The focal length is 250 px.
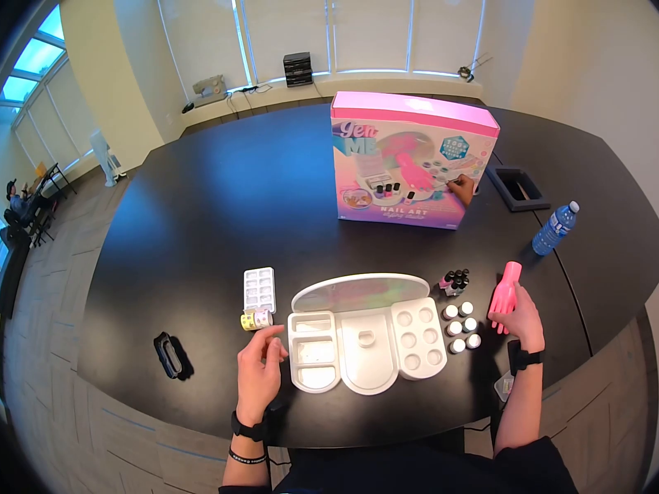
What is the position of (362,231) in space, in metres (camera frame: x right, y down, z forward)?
(0.082, -0.038, 0.630)

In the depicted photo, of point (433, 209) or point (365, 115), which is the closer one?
point (365, 115)

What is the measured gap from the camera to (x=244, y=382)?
0.327m

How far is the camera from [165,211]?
2114 mm

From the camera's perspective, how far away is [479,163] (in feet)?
1.357

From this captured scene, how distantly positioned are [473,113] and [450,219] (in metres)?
0.273

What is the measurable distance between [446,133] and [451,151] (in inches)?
1.64

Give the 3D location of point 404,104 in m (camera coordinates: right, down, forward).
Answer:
(0.127, -0.247, 0.375)

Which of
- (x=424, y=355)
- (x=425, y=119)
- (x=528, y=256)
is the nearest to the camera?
(x=425, y=119)

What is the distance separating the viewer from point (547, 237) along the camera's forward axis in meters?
0.487

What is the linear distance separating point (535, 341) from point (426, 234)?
1.273 feet

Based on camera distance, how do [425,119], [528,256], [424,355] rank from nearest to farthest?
[425,119]
[424,355]
[528,256]

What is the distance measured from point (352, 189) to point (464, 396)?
50.7 centimetres

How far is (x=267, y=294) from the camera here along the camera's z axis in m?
0.539

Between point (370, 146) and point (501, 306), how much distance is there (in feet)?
1.473

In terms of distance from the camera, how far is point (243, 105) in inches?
83.80

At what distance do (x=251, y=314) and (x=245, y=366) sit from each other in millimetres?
160

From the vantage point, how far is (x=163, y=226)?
2121mm

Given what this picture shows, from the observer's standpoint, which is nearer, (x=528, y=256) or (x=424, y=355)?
(x=424, y=355)

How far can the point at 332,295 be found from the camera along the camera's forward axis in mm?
494

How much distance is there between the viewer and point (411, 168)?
0.466 m

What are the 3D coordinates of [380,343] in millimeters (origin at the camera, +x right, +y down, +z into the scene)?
(91, 178, 438)
